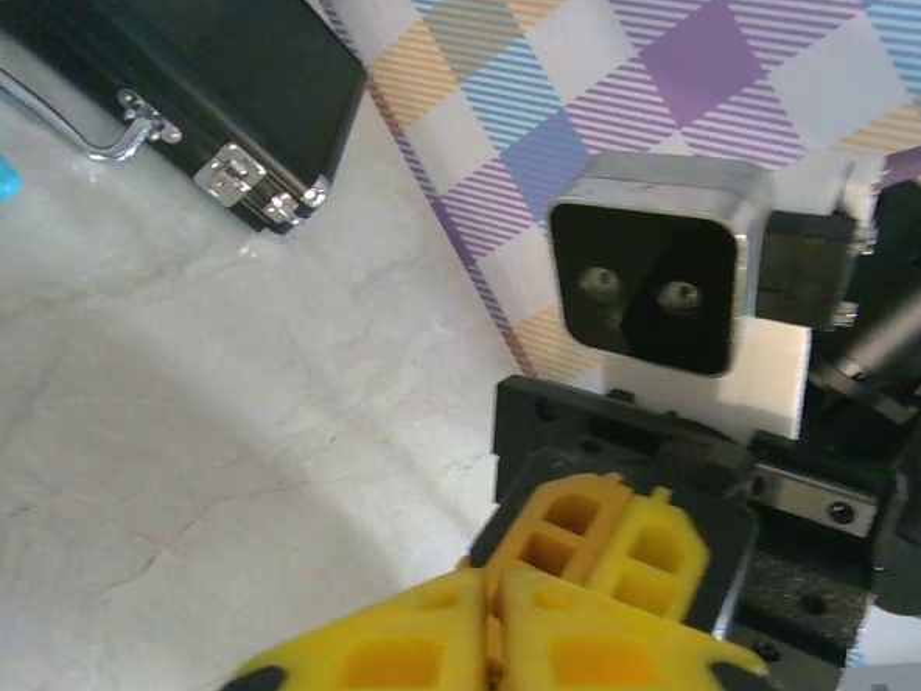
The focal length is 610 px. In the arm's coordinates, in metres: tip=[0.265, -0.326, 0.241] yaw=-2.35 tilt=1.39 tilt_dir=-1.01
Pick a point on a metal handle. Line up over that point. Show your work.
Metal handle: at (150, 126)
Going straight down, the gripper lands: below the image
Offset right in the image ≈ -0.088 m
Offset up in the image ≈ 0.301 m
Image right, in the arm's axes = (cos(yaw), sin(yaw)) = (cos(-2.35), sin(-2.35)) = (-0.703, -0.711)
Image up, in the arm's axes = (-sin(yaw), cos(yaw)) = (0.711, -0.703)
Move = offset right × image right + offset up × image up = -0.088 × (-0.703, -0.711) + 0.301 × (0.711, -0.703) = (0.276, -0.149) m
New position = tip + move = (0.265, -0.326) + (0.276, -0.149) = (0.541, -0.475) m
Distance to move = √(0.276² + (-0.149)²) = 0.314 m
Lined up to begin with (within 0.02 m)? 0.314 ≥ 0.02, so no
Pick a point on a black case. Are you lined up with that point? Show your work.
Black case: at (257, 84)
Going straight down, the gripper lands: below the image
Offset right in the image ≈ -0.063 m
Offset up in the image ≈ 0.353 m
Image right, in the arm's axes = (cos(yaw), sin(yaw)) = (cos(-2.35), sin(-2.35)) = (-0.703, -0.711)
Image up, in the arm's axes = (-sin(yaw), cos(yaw)) = (0.711, -0.703)
Move = offset right × image right + offset up × image up = -0.063 × (-0.703, -0.711) + 0.353 × (0.711, -0.703) = (0.295, -0.203) m
New position = tip + move = (0.265, -0.326) + (0.295, -0.203) = (0.560, -0.529) m
Distance to move = √(0.295² + (-0.203)²) = 0.358 m
Lined up (within 0.02 m)? 0.358 ≥ 0.02, so no
